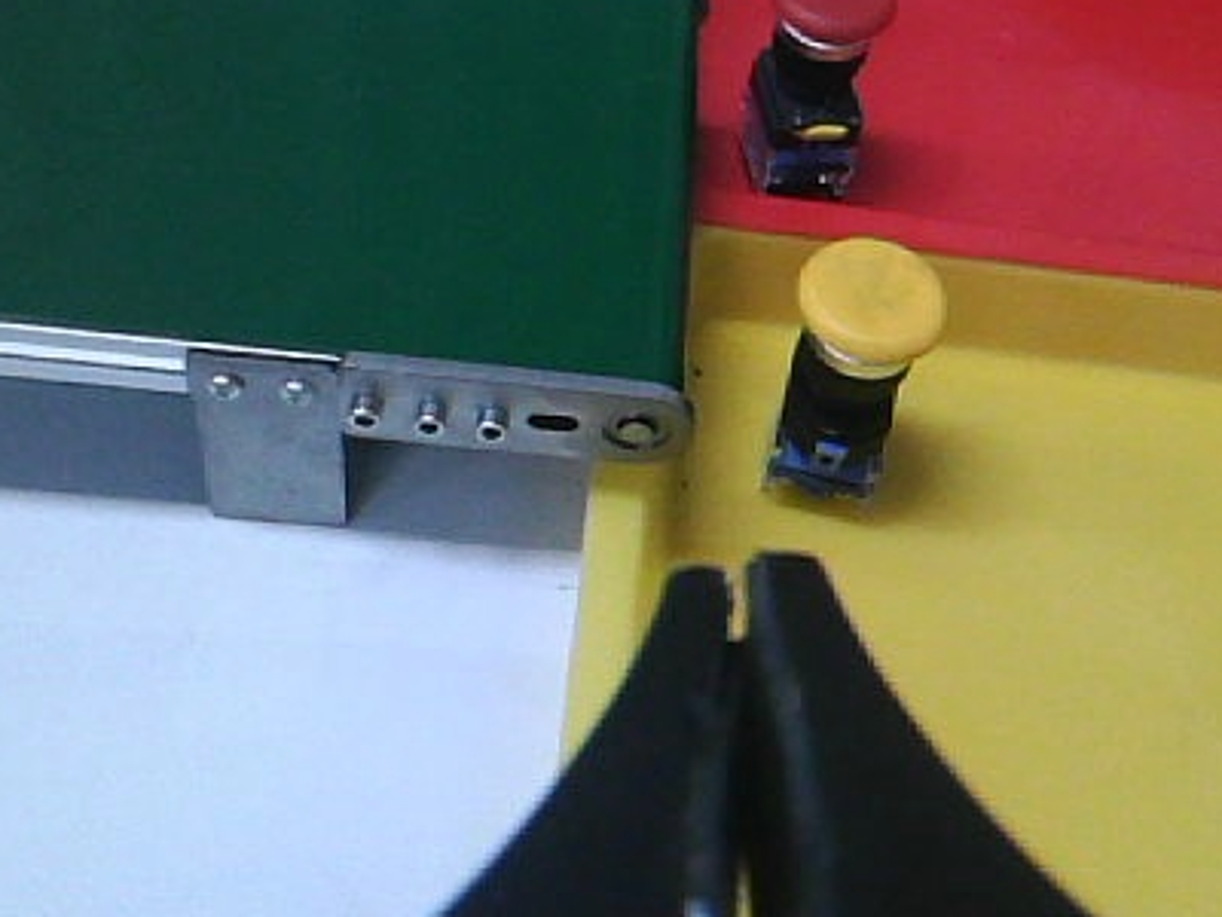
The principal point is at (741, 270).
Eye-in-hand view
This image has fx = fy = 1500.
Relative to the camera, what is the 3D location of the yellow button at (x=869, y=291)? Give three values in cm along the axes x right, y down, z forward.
(3.1, 0.5, 36.5)
